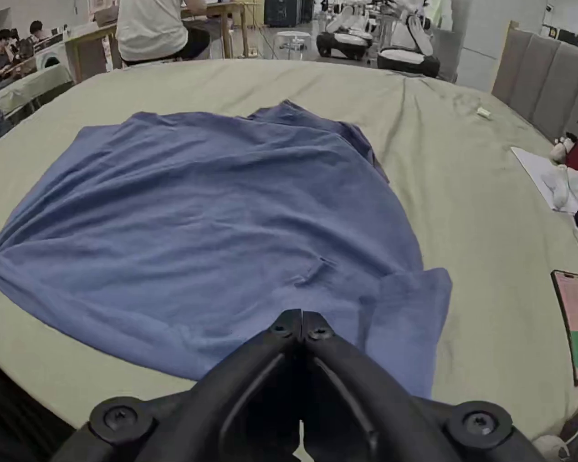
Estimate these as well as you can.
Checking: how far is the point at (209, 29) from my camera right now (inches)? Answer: 57.0 in
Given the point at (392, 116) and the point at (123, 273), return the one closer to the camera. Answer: the point at (123, 273)
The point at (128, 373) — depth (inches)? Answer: 6.9 in
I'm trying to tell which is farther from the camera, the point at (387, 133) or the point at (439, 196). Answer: the point at (387, 133)
